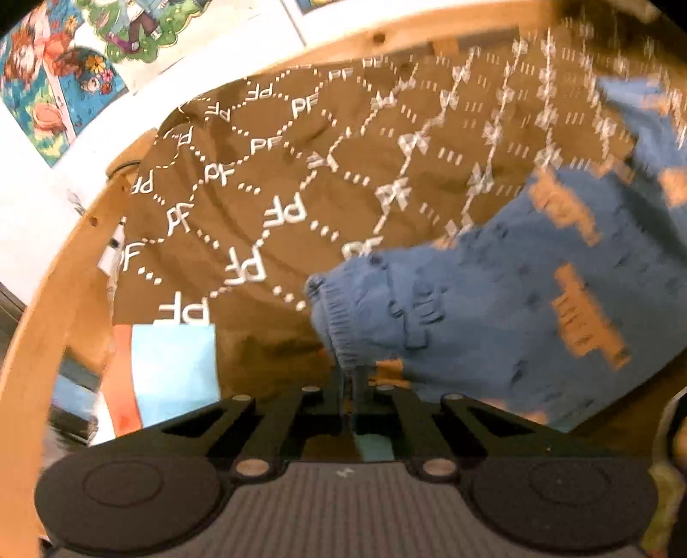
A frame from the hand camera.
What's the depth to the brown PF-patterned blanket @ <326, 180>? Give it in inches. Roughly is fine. around 11 in
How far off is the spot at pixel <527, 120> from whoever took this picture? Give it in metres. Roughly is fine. around 0.31 m
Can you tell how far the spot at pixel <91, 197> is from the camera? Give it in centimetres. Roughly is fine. around 53 cm
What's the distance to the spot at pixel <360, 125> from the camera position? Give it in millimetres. around 325 mm
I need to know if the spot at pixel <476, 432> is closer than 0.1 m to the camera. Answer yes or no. yes
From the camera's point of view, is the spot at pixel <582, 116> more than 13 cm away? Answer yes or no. yes
